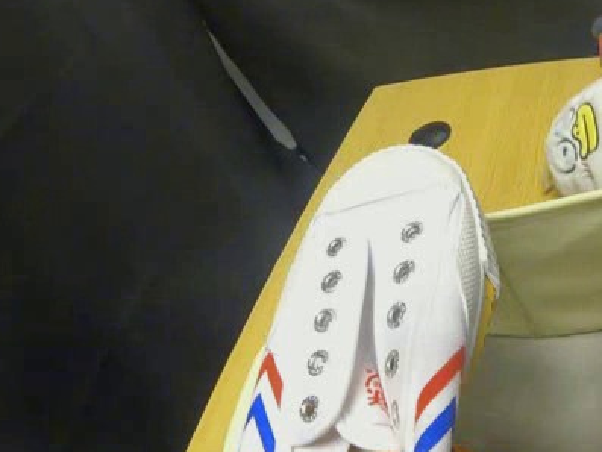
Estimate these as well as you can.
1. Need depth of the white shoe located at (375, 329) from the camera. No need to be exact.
15cm.
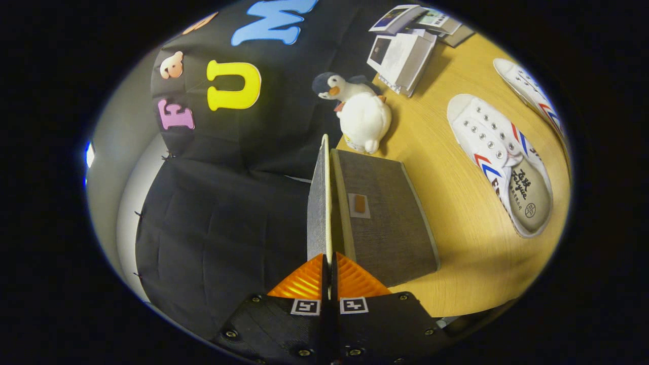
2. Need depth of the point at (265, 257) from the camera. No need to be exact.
81cm.
